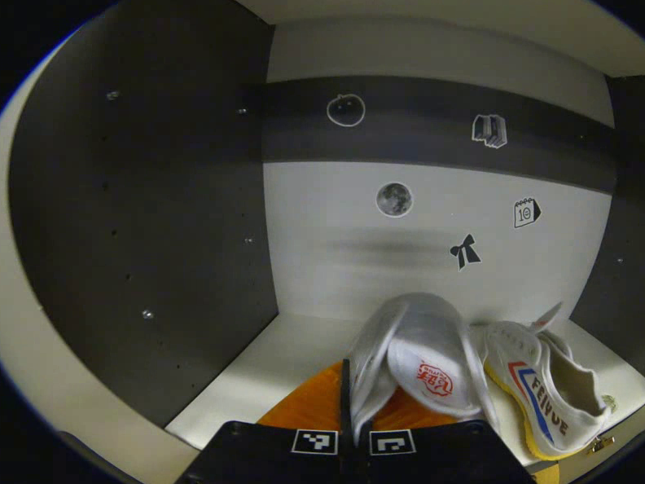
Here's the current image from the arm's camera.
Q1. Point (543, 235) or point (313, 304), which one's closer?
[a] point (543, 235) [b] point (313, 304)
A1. [a] point (543, 235)

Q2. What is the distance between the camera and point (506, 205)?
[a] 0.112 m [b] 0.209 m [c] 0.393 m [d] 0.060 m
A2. [b] 0.209 m

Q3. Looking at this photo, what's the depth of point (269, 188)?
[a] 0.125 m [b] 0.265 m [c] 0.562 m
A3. [b] 0.265 m

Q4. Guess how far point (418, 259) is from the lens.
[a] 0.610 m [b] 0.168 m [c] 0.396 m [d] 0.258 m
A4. [d] 0.258 m

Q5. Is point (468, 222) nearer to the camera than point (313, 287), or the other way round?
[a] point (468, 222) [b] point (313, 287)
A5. [a] point (468, 222)

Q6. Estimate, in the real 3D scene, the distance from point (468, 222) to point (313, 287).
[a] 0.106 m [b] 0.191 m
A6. [b] 0.191 m

